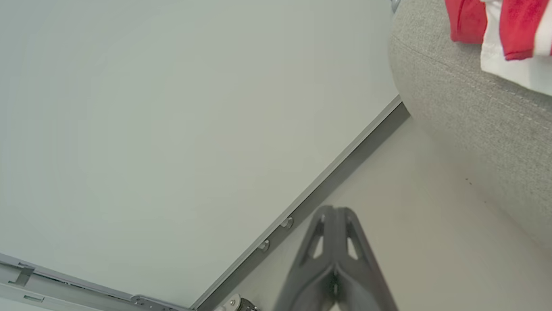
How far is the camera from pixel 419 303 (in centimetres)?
49.9

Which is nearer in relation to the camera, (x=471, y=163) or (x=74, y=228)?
(x=471, y=163)

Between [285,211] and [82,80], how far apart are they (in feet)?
1.624

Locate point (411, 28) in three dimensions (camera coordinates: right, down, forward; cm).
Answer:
(13.8, -13.0, 33.4)

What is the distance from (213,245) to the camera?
862mm

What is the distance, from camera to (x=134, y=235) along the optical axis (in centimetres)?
81.3

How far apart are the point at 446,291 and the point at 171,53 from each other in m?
0.616

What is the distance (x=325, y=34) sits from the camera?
25.31 inches

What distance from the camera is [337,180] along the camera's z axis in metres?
0.867

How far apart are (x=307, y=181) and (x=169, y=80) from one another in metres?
0.367

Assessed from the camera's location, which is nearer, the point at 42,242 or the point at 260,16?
the point at 260,16

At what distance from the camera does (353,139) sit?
76.0 centimetres

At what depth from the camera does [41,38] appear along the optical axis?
59.5cm

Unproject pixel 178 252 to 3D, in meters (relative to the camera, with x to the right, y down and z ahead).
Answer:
(-0.246, 0.247, 0.858)

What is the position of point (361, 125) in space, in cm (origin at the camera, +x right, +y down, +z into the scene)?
(19.3, -6.8, 74.5)

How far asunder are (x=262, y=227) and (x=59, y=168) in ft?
1.465

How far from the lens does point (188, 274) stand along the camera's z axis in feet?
2.955

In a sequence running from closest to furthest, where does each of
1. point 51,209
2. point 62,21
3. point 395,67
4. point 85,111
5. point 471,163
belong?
point 471,163 → point 395,67 → point 62,21 → point 85,111 → point 51,209

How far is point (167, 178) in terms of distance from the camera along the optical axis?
752 millimetres

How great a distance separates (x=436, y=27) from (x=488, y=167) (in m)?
0.136

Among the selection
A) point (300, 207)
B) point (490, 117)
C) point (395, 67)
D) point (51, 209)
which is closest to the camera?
point (490, 117)

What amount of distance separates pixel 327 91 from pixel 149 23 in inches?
13.37

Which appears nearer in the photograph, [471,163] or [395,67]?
[471,163]
